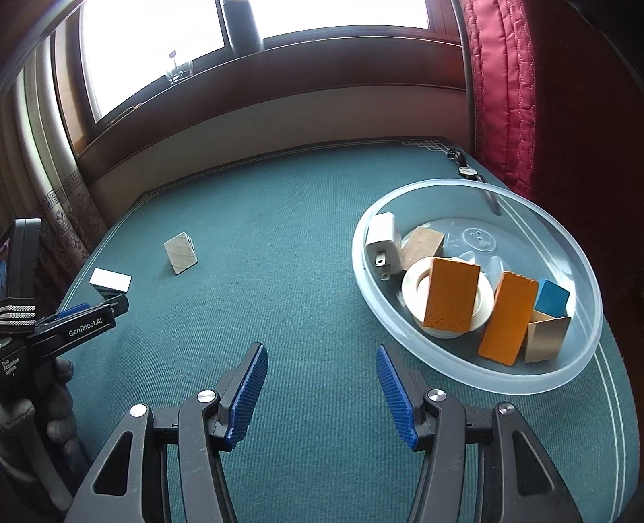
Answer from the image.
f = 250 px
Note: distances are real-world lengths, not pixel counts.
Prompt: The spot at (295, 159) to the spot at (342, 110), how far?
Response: Approx. 6.0 inches

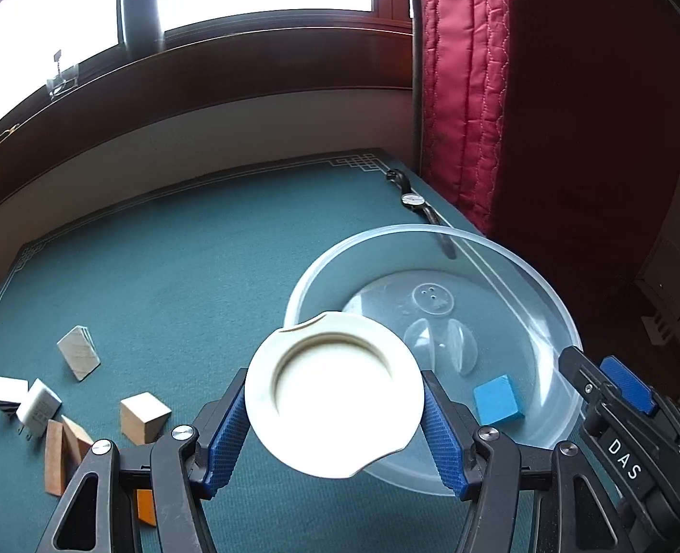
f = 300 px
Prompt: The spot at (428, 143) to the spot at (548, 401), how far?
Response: Approx. 15.1 inches

